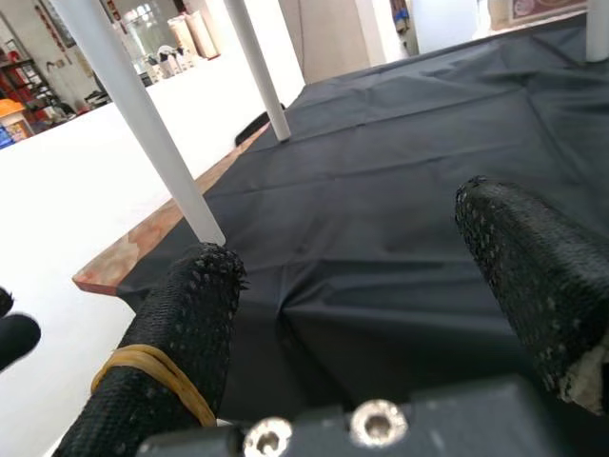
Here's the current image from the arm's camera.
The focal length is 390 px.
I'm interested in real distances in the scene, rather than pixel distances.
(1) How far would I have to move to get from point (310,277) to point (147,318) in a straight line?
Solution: roughly 22.7 centimeters
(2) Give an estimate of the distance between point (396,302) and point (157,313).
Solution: roughly 21.4 centimeters
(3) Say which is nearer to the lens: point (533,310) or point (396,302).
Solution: point (533,310)
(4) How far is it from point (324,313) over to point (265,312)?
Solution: roughly 4.5 centimeters
